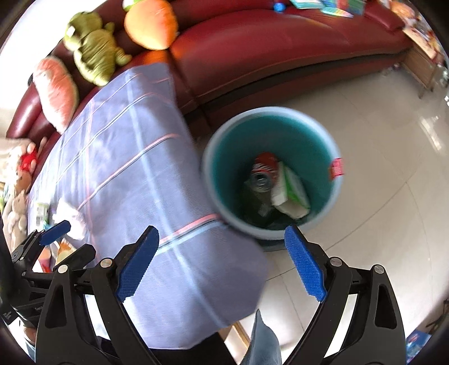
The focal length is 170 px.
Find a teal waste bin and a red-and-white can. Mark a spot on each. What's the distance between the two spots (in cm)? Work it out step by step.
Teal waste bin: at (286, 132), depth ≈ 32.5 cm
Red-and-white can: at (265, 166), depth ≈ 37.0 cm
Gap across the image ≈ 7.6 cm
Depth gap = 37.0 - 32.5 = 4.5 cm
Total distance = √(gap across the image² + depth gap²) = √(7.6² + 4.5²) = 8.8 cm
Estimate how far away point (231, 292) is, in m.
0.167
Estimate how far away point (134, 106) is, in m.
0.314
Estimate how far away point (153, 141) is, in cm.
26.0
